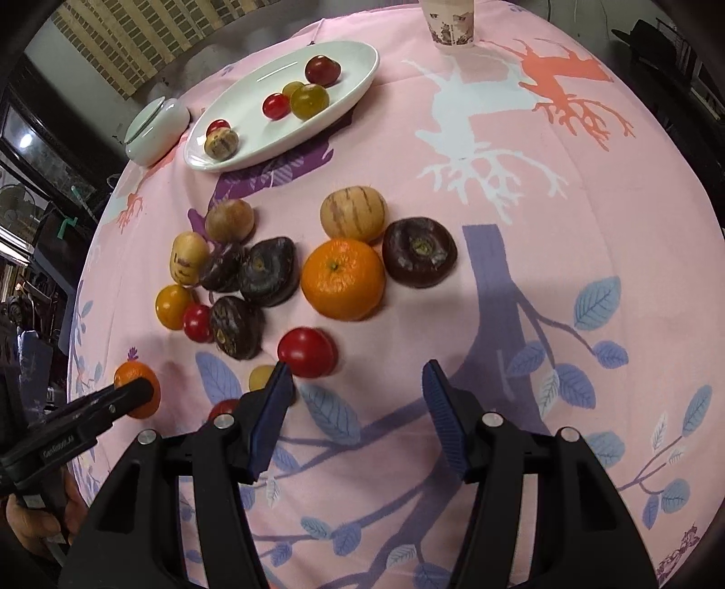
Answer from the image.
In camera coordinates, the white lidded bowl located at (156, 125) has a depth of three hundred four millimetres.
The distance separating the surface at (293, 189) and the red tomato located at (306, 353) is roughly one hundred forty-two millimetres.
The direct distance between the white lidded bowl located at (156, 125) and the surface at (269, 372) works out to four hundred sixty-one millimetres.
